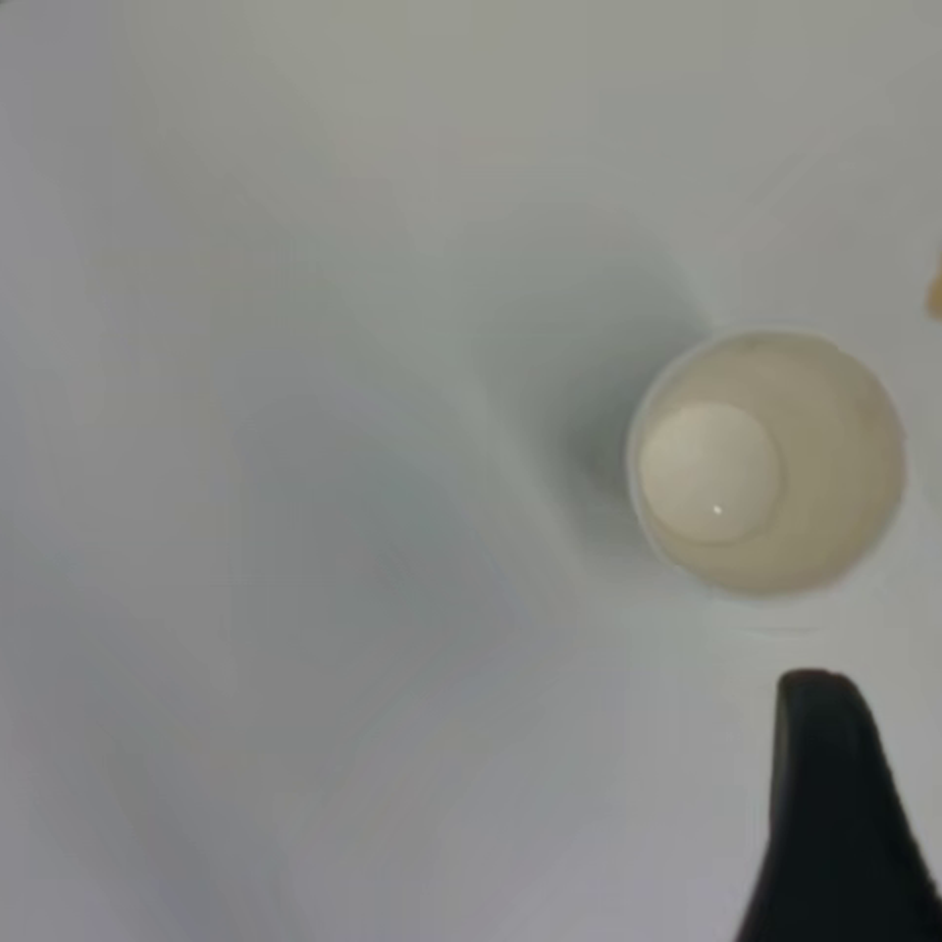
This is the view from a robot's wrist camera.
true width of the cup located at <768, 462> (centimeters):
11.5
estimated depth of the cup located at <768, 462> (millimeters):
496
